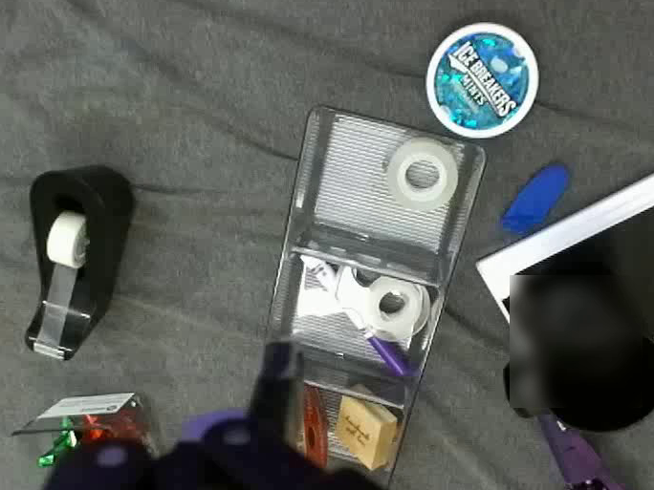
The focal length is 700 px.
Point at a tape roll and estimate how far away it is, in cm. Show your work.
Location: (396, 177)
Endpoints: (409, 208), (436, 140)
Apparent size = √((436 − 409)² + (208 − 140)²) = 73 px
Real size ≈ 5.6 cm
Depth = focal length × real size ÷ apparent size = 700 × 5.6 ÷ 73 = 53.7 cm
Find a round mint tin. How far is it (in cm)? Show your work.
Location: (481, 79)
Endpoints: (471, 138), (492, 24)
Apparent size = √((492 − 471)² + (138 − 24)²) = 116 px
Real size ≈ 7.9 cm
Depth = focal length × real size ÷ apparent size = 700 × 7.9 ÷ 116 = 47.7 cm
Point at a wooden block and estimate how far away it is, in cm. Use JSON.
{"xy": [366, 431], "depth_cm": 59.4}
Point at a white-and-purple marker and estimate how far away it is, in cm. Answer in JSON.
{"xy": [387, 354], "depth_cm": 59.7}
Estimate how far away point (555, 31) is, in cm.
49.6
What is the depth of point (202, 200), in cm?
57.8
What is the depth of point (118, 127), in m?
0.56
